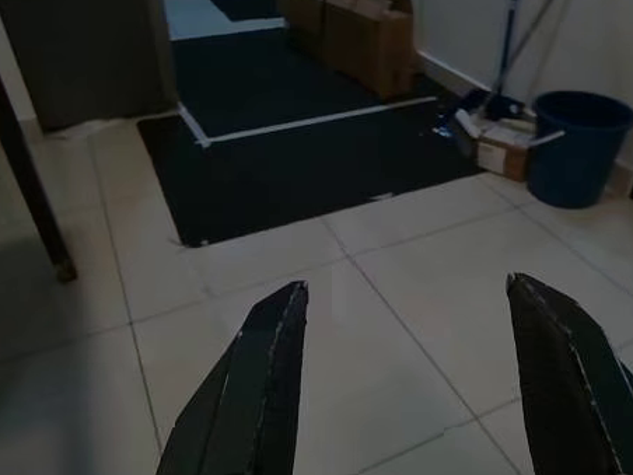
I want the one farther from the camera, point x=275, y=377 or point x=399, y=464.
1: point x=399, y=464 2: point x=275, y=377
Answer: 1
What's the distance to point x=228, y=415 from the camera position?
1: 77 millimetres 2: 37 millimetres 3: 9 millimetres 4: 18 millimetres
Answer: 1
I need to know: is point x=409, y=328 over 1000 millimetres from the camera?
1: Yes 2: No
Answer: 1
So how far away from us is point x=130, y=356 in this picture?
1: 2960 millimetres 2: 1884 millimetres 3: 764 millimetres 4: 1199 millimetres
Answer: 4
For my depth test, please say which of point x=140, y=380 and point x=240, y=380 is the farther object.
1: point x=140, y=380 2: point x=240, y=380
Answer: 1
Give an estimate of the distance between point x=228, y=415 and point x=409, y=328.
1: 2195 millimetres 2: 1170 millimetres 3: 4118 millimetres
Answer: 2
